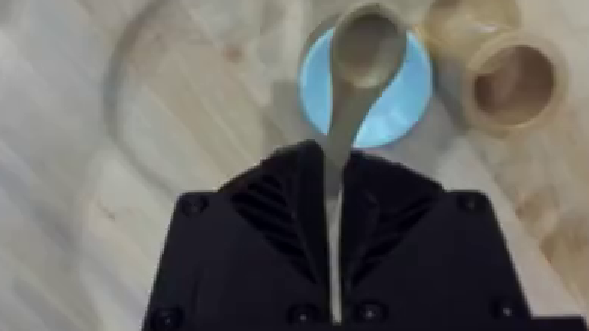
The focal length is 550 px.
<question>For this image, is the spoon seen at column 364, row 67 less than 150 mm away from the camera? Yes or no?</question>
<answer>no</answer>
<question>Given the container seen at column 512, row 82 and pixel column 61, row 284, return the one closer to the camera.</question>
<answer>It's the container seen at column 512, row 82.</answer>
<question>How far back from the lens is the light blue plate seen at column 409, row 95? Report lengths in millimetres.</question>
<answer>Somewhere near 334 mm.</answer>
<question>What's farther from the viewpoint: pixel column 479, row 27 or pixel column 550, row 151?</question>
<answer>Probably pixel column 550, row 151.</answer>
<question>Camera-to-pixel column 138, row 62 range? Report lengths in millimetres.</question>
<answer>I'd estimate 329 mm.</answer>
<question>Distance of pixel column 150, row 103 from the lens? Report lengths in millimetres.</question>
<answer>The depth is 338 mm.</answer>
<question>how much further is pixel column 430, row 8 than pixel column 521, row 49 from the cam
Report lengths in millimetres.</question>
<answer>Roughly 45 mm.</answer>
